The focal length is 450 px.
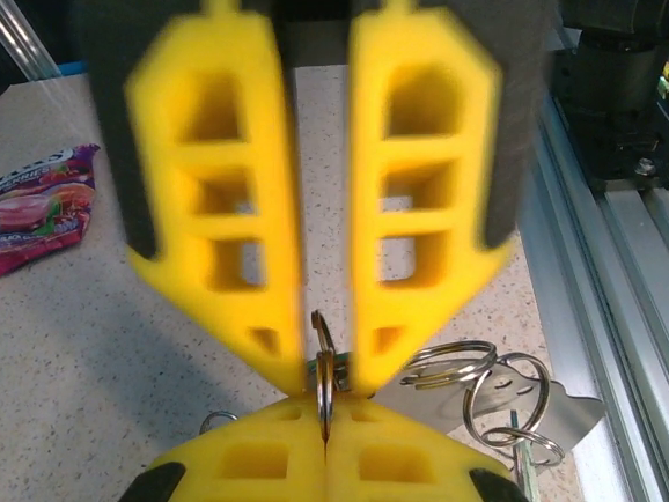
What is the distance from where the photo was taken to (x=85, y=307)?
353 mm

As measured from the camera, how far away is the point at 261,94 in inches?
2.43

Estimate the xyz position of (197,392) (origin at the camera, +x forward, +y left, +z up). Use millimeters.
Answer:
(285, 88, -91)

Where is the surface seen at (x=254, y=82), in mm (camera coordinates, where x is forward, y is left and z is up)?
(61, 11, 23)

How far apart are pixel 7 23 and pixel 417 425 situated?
2.876ft

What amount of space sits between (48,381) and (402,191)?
1.089 feet

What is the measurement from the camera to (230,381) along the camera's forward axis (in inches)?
11.29

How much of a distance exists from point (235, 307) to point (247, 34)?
40mm

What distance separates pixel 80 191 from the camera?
0.426 meters

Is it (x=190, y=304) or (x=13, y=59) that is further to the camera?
(x=13, y=59)

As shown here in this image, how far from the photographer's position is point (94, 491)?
25.5 centimetres

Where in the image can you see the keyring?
(323, 376)

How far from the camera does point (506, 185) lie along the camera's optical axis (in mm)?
67

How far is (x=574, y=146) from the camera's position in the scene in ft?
1.200

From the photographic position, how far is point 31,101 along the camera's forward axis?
0.645 metres

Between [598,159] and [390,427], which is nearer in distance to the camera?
[390,427]

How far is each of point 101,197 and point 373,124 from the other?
45.7 centimetres

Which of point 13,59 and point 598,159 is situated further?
point 13,59
